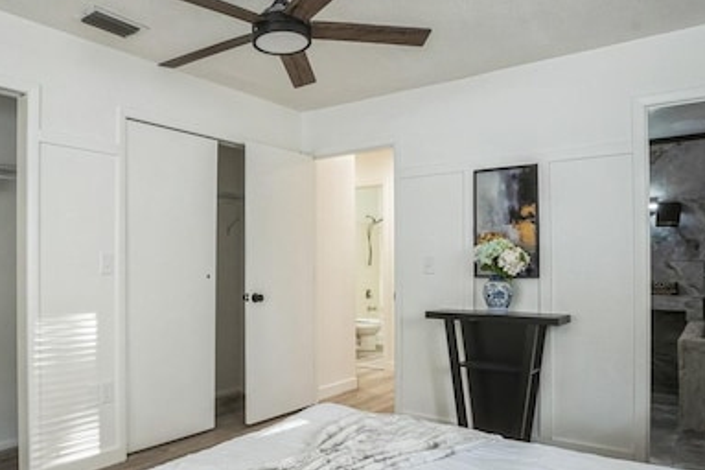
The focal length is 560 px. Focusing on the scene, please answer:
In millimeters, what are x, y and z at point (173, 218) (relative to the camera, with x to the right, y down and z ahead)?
(-1265, -114, 3816)

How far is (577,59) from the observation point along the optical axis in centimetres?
394

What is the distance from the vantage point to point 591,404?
3.75 meters

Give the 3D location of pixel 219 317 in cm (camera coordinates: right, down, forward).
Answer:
(-128, 80, 520)

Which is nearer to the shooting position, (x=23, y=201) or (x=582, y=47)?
(x=23, y=201)

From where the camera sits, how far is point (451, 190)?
4288 mm

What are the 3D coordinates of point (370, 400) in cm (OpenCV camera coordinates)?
(15, 149, 499)

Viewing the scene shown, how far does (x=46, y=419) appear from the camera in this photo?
2906 mm

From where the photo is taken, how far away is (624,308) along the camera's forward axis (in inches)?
145

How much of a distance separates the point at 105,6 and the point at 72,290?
5.20ft

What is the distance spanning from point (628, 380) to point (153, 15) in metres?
3.51

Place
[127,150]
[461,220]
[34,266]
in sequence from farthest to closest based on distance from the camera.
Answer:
[461,220]
[127,150]
[34,266]

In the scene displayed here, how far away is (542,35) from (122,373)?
3295mm

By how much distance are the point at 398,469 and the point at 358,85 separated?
320 cm

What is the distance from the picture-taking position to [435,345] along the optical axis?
14.0 ft

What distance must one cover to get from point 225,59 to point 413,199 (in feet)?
5.66

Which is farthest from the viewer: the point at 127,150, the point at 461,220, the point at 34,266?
the point at 461,220

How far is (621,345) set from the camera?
3.69 m

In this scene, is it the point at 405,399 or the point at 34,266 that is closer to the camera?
the point at 34,266

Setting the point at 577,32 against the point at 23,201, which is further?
the point at 577,32

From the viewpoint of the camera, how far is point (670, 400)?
5.34 m

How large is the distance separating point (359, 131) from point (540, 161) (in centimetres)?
146

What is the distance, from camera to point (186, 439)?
12.4 ft
